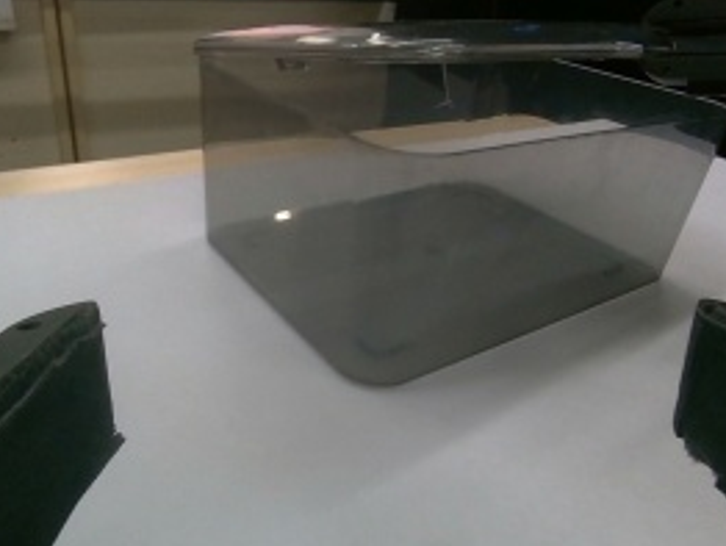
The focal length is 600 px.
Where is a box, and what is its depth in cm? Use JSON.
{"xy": [436, 231], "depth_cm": 21.0}
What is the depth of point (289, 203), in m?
0.248
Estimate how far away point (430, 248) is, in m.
0.213
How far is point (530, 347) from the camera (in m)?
0.275
